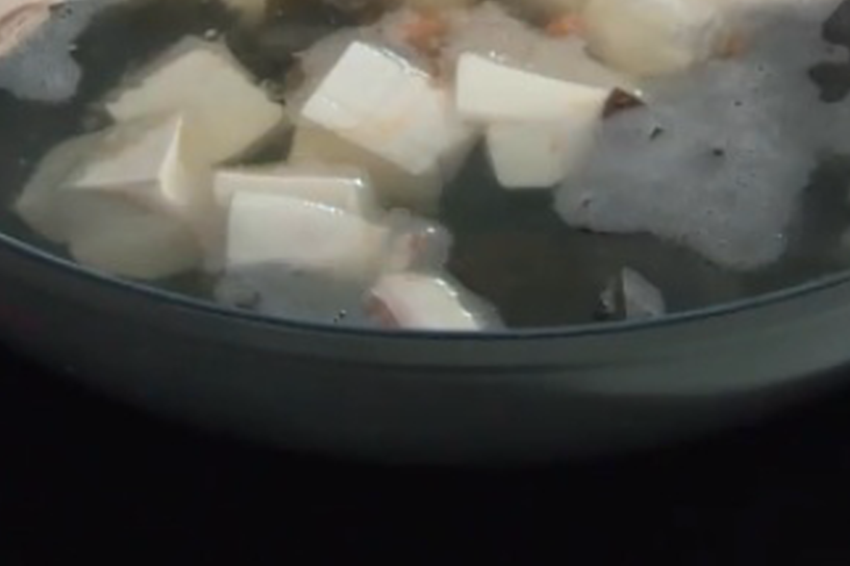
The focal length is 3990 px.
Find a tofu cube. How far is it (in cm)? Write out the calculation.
Pixel: (125, 201)
Edges: (30, 182), (211, 217)
Size in the image = sqrt((211 - 30)^2 + (217 - 182)^2) = 184 px
Actual size ≈ 3.5 cm
Distance = focal length * actual size / size in the image = 3990 * 3.5 / 184 = 75.9 cm
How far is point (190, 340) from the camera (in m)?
0.640
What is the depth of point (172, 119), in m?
0.760
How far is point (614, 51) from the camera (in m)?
0.784
